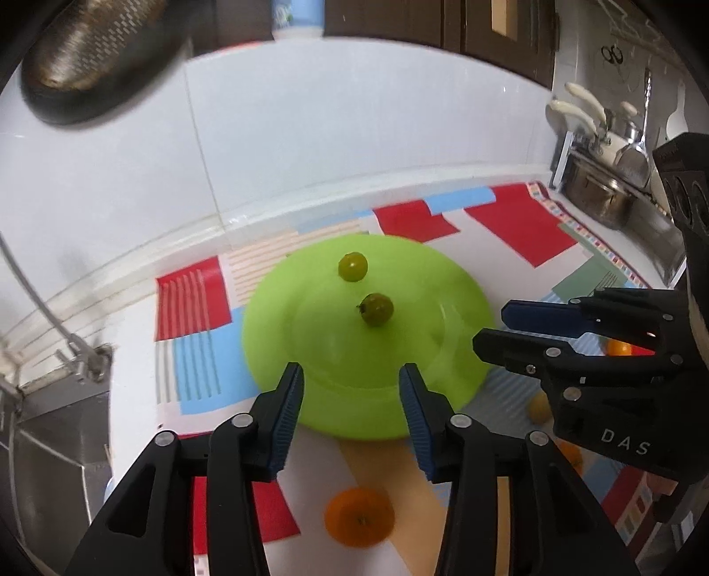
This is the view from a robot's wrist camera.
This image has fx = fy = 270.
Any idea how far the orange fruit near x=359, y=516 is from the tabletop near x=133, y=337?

0.29 metres

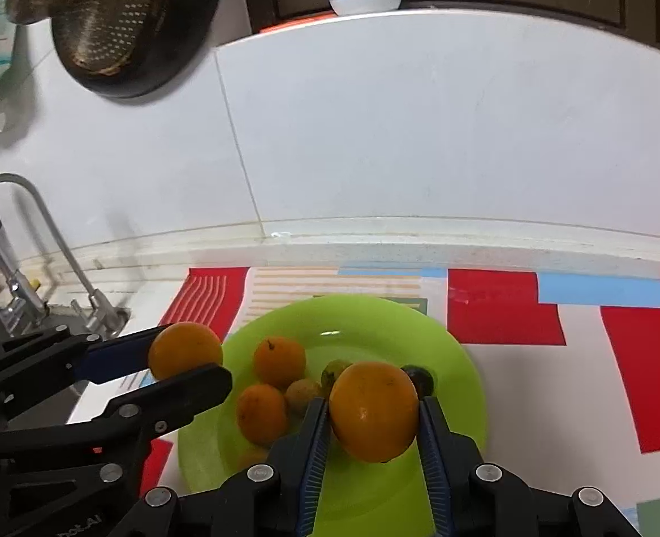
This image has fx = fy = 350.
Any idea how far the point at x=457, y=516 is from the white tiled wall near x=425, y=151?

0.26 metres

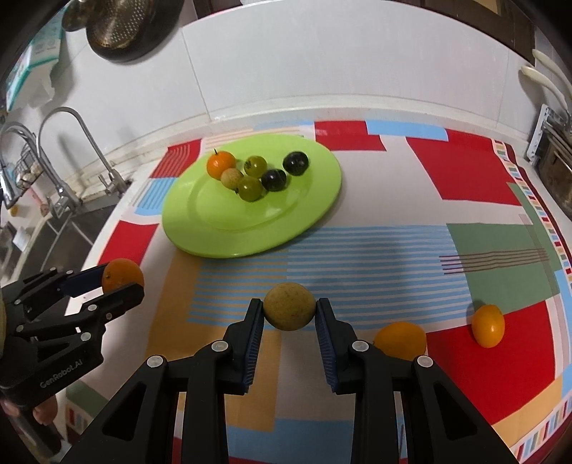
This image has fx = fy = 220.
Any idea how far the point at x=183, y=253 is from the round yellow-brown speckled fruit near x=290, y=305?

0.16 metres

